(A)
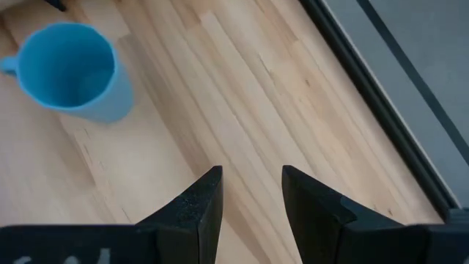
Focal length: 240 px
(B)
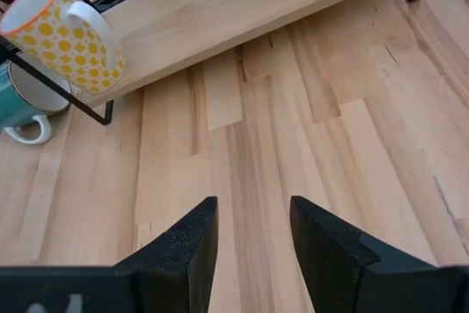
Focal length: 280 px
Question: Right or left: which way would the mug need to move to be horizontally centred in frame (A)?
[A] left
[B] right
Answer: B

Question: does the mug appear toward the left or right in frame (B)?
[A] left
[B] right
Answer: A

